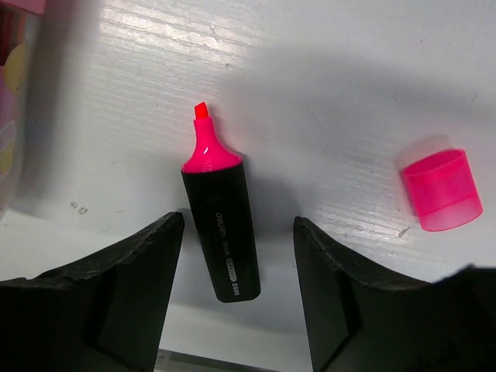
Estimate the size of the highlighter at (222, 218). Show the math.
Actual span ≈ 9.9 cm
Opposite edges: (198, 105), (241, 301)
Span in pixels = sqrt((241 - 198)^2 + (301 - 105)^2) = 201 px
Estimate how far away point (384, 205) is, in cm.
14.9
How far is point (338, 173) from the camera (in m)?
0.144
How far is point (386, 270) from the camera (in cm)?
8.3
